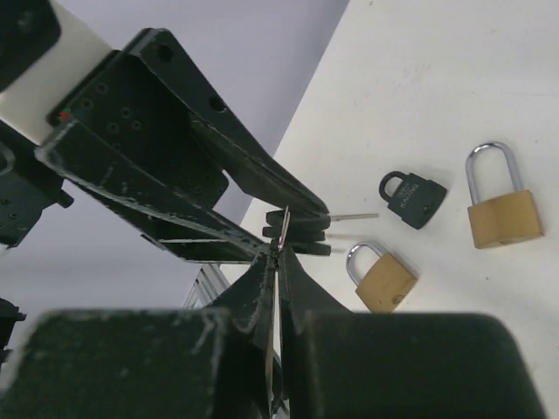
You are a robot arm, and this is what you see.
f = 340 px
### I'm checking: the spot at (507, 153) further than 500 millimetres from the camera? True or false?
false

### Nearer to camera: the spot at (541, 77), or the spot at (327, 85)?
the spot at (541, 77)

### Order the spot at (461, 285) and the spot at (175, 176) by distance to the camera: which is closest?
the spot at (175, 176)

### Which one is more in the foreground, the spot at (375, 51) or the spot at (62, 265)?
the spot at (375, 51)

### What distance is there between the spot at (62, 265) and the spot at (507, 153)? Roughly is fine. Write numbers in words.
seven hundred sixty-three millimetres

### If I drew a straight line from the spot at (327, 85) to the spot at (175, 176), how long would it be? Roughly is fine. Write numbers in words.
five hundred twenty-nine millimetres

